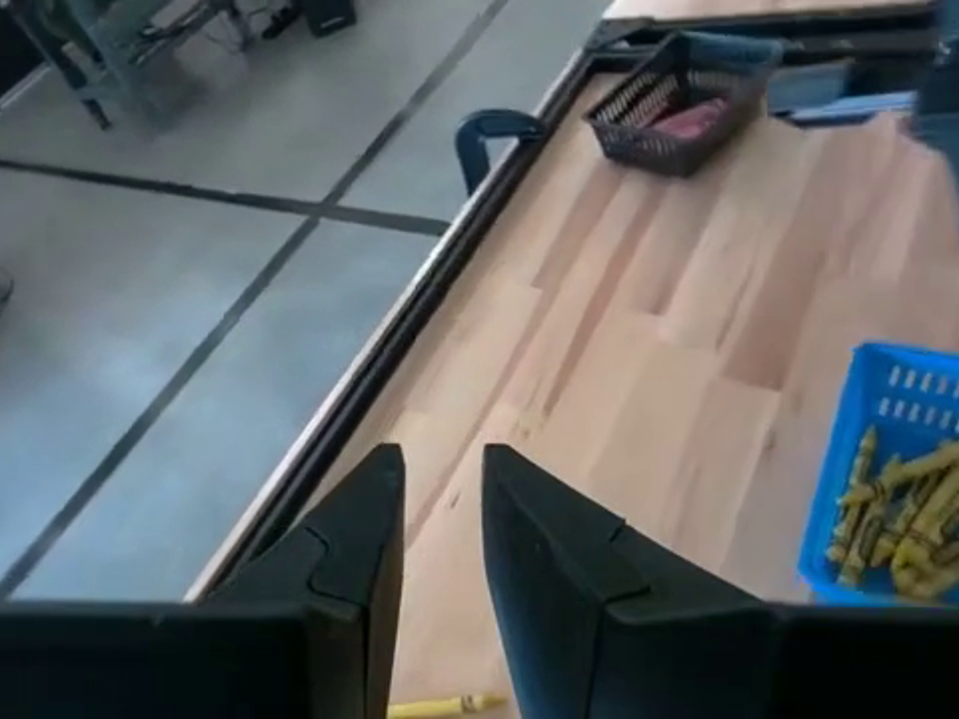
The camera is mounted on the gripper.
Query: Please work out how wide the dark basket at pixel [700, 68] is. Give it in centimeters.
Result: about 15.9 cm
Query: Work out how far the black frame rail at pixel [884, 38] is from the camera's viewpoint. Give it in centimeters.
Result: about 58.3 cm
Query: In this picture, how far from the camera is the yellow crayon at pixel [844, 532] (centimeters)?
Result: about 34.9 cm
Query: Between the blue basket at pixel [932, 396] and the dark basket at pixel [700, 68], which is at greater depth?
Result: the dark basket
